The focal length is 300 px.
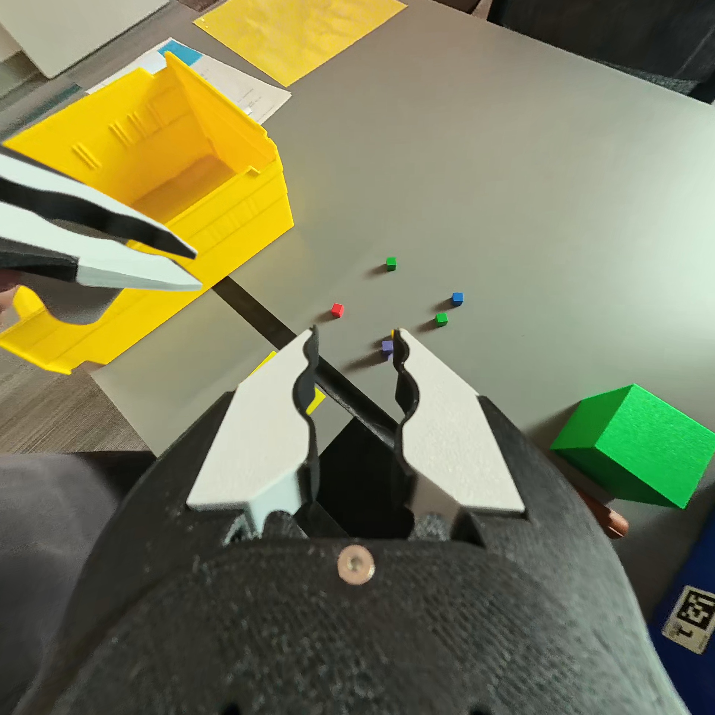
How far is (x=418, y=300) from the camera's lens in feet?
1.073

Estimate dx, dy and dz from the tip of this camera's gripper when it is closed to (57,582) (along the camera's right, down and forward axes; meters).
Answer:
(-0.192, 0.159, 0.039)

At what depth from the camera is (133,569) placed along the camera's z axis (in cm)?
5.2

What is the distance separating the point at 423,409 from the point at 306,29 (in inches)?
27.76

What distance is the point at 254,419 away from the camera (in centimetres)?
8.3

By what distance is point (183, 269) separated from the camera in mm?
192

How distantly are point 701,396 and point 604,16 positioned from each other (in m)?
0.750

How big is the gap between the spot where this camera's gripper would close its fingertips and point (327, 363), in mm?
163

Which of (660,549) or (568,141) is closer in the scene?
(660,549)

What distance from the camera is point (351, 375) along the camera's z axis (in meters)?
0.305

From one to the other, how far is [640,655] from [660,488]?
229mm

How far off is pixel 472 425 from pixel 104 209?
22.6 cm

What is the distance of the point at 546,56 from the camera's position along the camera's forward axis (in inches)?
17.26

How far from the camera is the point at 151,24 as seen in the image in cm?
188.9

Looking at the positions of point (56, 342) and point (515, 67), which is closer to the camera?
point (56, 342)

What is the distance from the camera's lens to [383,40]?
47.8 centimetres

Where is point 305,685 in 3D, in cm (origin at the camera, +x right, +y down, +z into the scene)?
(-0.7, 4.2, 3.8)

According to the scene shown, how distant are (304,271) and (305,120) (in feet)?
0.833

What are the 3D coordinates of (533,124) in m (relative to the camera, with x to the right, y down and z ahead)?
(0.233, -0.308, 0.397)

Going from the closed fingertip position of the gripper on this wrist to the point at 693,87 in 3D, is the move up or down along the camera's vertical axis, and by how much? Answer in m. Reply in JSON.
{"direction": "up", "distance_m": 0.489}

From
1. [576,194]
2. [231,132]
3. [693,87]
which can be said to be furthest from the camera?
[693,87]

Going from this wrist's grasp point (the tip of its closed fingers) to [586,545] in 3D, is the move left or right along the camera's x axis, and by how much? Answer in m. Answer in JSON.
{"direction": "right", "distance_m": 0.043}

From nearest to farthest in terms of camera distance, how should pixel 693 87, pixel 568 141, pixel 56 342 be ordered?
pixel 56 342 → pixel 568 141 → pixel 693 87

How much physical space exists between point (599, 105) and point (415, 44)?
287 mm

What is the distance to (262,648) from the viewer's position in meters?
0.041

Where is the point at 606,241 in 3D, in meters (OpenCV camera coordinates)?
(0.276, -0.129, 0.333)

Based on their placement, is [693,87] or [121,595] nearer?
[121,595]
